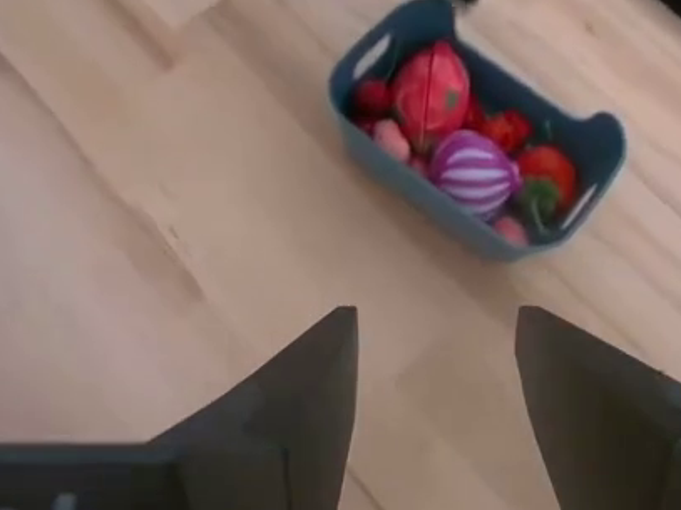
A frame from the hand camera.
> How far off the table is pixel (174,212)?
0 millimeters.
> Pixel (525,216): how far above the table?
31 millimeters.
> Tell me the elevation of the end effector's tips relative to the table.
204 millimeters.
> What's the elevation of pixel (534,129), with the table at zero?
21 millimeters.
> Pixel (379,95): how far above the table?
36 millimeters.
